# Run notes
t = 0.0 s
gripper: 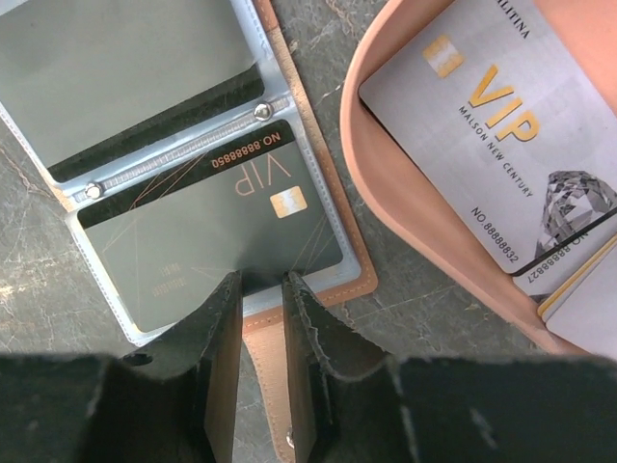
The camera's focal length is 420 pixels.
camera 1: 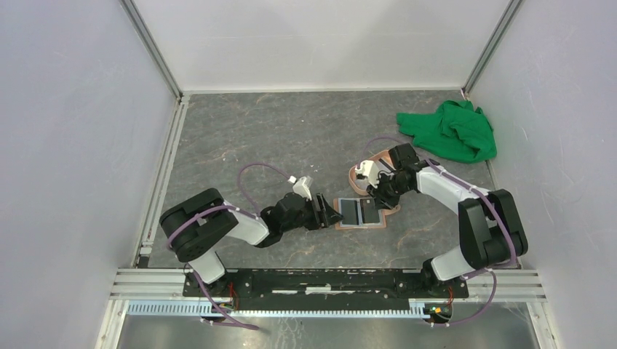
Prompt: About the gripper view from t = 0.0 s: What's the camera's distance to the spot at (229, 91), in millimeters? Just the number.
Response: 141

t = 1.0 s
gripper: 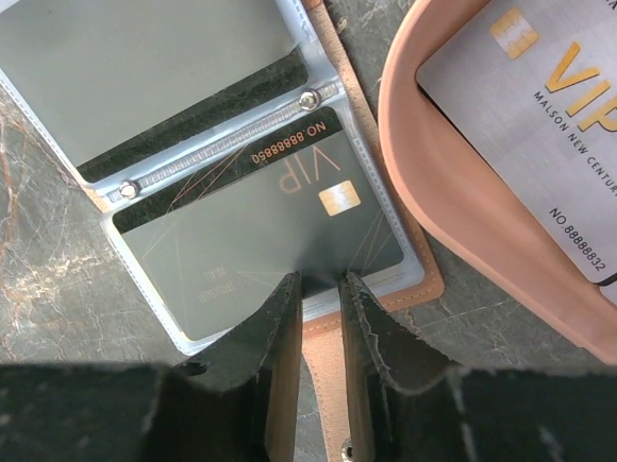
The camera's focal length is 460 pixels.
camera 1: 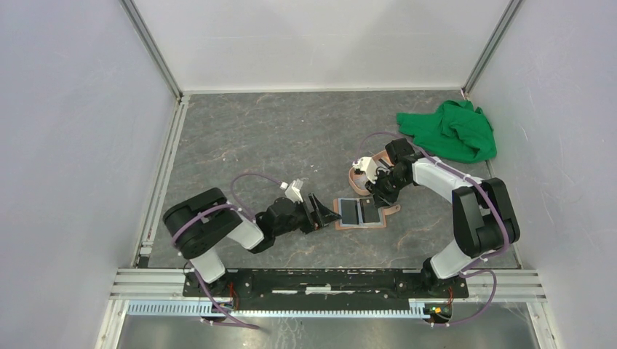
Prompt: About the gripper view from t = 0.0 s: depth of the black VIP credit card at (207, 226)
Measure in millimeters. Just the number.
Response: 152

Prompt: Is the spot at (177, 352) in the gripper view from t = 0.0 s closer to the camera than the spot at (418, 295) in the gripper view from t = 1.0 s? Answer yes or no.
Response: Yes.

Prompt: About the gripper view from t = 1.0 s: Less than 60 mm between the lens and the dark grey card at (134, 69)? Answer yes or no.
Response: No.

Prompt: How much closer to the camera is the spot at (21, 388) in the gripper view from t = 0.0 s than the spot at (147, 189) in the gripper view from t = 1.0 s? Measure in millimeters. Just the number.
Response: 124

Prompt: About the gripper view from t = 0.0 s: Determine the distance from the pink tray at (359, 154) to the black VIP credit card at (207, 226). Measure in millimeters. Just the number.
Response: 65

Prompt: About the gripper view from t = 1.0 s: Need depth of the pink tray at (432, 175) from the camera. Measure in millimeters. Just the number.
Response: 122

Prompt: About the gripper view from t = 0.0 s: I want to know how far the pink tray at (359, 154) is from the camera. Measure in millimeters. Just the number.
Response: 118

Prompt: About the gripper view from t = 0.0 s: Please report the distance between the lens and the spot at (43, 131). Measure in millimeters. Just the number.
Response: 137

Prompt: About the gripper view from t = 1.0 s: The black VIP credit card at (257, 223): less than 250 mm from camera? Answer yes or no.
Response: Yes.

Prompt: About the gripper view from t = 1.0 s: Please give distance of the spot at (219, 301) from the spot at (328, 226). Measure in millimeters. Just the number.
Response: 48

